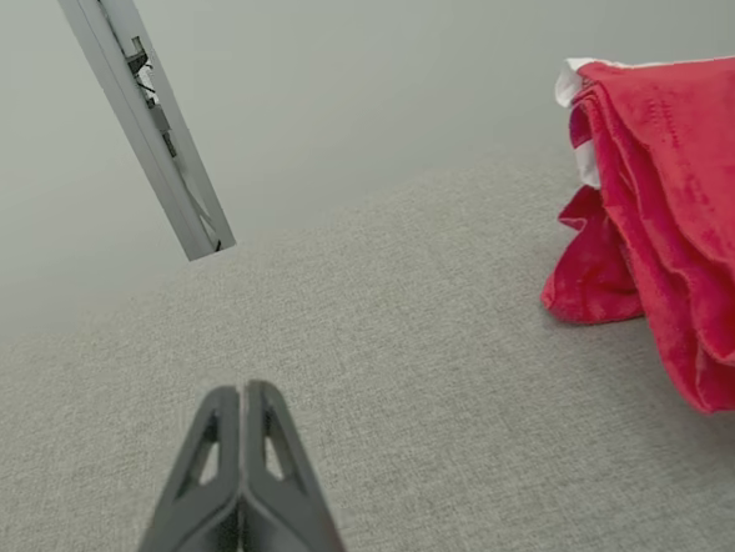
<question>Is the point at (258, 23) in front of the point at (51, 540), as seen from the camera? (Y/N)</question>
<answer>N.</answer>
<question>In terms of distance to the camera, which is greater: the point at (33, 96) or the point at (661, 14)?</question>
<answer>The point at (661, 14).</answer>
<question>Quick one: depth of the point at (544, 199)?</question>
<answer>38 cm.</answer>
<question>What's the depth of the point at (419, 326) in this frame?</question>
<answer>30 cm.</answer>
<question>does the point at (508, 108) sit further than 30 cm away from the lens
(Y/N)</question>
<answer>Y.</answer>
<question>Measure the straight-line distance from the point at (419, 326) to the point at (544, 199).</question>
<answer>13 cm.</answer>
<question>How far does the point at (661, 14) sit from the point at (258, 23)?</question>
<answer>44 cm.</answer>
